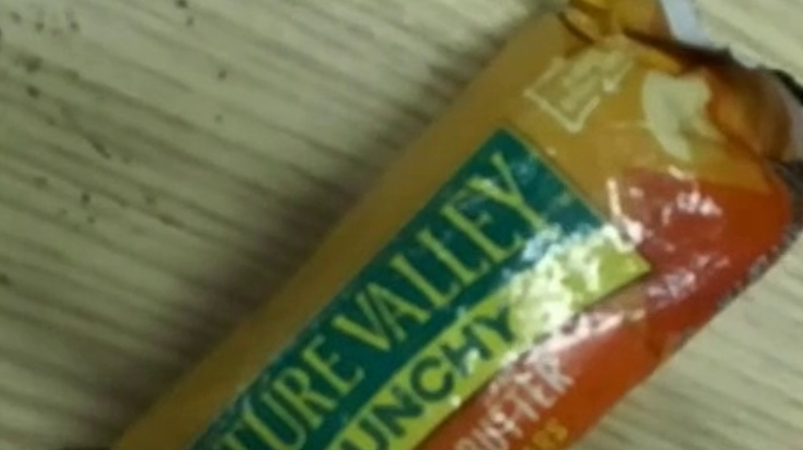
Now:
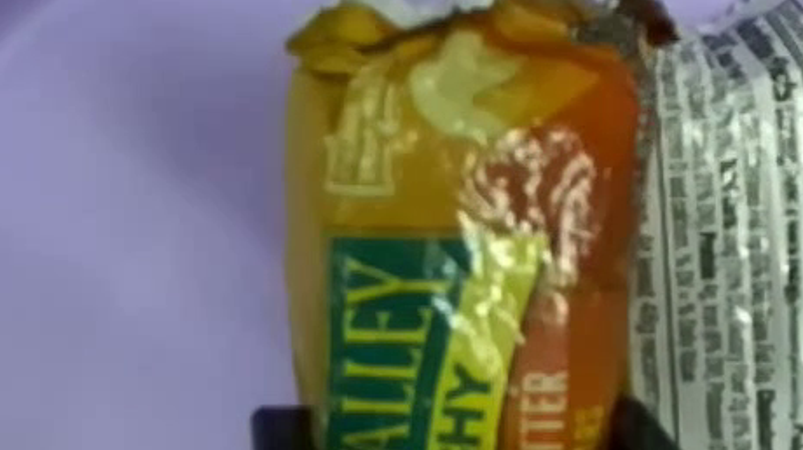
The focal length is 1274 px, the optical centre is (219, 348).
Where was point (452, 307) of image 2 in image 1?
moved
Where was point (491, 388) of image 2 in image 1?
moved
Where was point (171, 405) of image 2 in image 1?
out of view
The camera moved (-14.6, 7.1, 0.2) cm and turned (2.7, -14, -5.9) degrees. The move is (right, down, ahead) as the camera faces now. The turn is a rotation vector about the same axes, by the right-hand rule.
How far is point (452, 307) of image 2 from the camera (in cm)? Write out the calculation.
Same point in image 1: it moved, so can't triangulate
Depth ≈ 14.4 cm
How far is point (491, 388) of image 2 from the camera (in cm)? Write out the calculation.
Same point in image 1: it moved, so can't triangulate
Depth ≈ 14.6 cm
